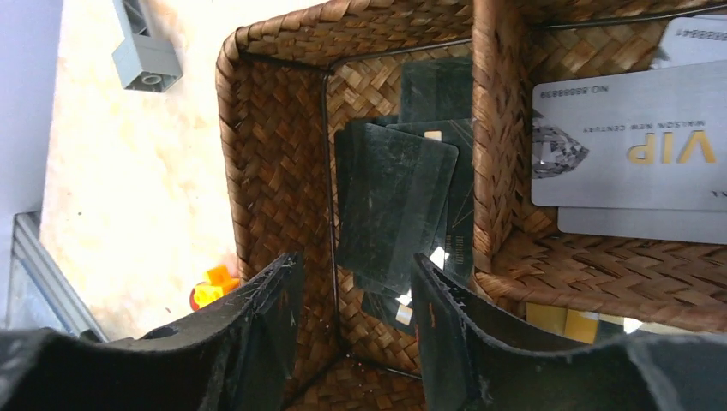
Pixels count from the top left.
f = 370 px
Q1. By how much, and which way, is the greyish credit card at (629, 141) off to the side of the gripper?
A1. My estimate is 11.2 cm to the right.

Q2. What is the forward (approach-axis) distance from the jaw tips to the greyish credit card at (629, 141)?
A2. Still 3.6 cm.

